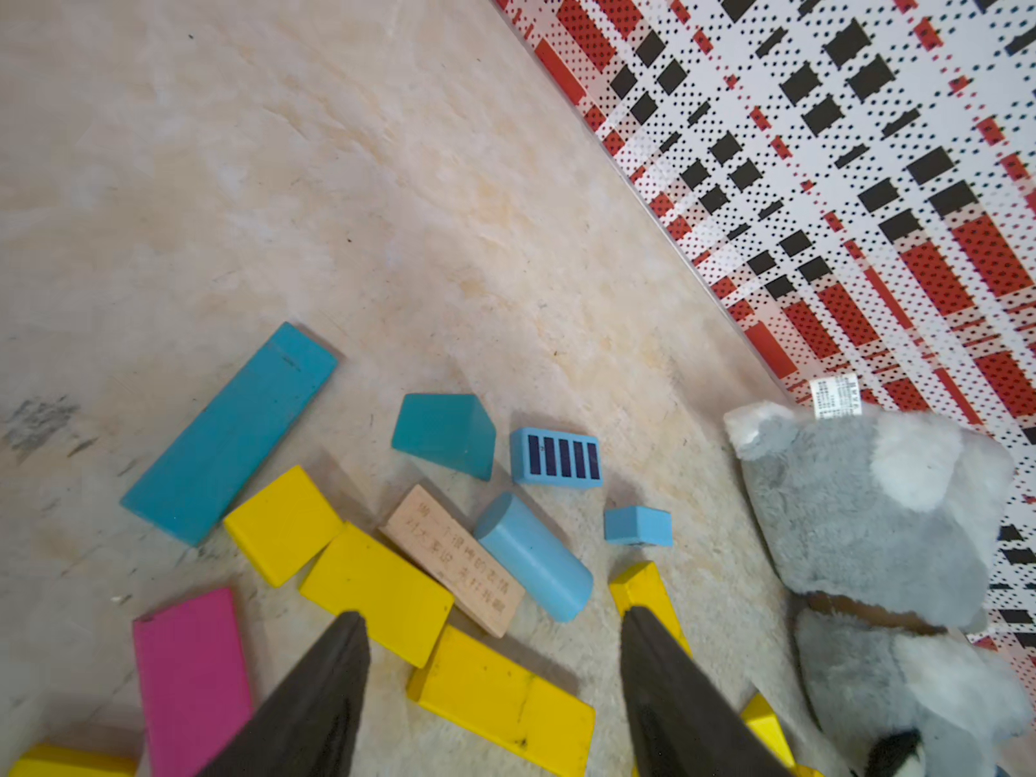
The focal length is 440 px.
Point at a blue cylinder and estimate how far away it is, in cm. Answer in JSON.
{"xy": [532, 555], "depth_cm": 21.0}
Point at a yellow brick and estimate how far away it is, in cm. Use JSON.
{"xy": [377, 590], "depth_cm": 18.1}
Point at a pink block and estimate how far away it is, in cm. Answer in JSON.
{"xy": [189, 671], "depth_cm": 14.3}
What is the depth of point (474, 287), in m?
0.284
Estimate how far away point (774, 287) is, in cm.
45.9
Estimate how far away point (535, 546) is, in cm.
21.2
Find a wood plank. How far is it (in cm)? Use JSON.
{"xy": [454, 561], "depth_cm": 20.3}
